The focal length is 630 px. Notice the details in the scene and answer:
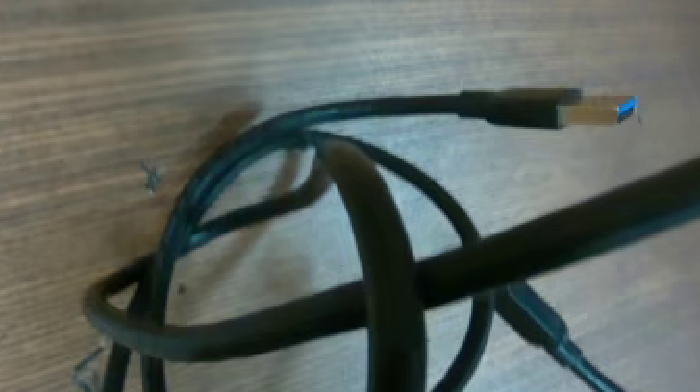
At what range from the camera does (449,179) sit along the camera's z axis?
0.248m

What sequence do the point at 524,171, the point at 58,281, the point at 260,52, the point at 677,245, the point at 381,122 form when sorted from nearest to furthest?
the point at 58,281
the point at 260,52
the point at 381,122
the point at 524,171
the point at 677,245

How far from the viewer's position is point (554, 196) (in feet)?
0.943

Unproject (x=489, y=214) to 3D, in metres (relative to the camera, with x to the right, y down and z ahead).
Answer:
(0.055, 0.007, 0.262)

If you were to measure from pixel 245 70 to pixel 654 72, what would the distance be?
22.6 cm

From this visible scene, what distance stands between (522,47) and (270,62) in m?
0.120

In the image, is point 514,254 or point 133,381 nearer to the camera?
point 514,254

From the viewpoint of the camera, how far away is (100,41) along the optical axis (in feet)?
0.536

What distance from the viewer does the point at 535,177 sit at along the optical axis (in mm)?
279

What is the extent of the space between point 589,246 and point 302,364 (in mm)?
155

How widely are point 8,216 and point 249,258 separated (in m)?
0.073

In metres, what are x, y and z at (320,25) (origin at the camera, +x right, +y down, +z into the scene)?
(-0.010, -0.056, 0.207)

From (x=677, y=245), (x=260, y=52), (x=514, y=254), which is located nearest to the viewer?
(x=514, y=254)

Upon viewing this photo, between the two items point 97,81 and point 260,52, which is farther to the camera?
point 260,52

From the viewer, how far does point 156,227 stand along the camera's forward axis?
0.176 m

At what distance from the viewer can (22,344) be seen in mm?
154

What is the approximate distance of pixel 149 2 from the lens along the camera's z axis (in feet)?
0.562

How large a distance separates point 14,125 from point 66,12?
0.033 m

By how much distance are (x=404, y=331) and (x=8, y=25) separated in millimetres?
134

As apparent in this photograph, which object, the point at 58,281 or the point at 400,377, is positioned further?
the point at 58,281

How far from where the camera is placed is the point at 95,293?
16.1 centimetres

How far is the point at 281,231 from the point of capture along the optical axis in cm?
20.3

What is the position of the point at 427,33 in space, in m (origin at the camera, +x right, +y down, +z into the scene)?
(0.027, -0.059, 0.237)
